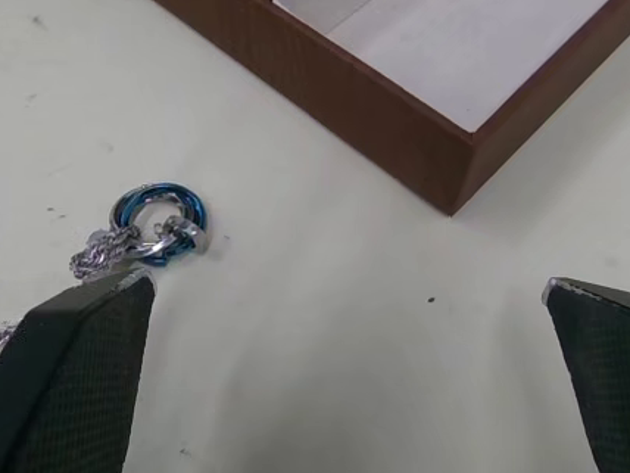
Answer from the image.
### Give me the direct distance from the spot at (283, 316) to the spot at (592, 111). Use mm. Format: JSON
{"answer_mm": 99}

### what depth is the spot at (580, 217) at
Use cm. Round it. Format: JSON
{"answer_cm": 14}

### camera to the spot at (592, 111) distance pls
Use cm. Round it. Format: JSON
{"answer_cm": 15}

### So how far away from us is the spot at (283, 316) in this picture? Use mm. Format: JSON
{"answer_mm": 130}

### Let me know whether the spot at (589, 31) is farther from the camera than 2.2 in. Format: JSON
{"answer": true}

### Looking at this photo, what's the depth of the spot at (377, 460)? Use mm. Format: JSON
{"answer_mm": 115}

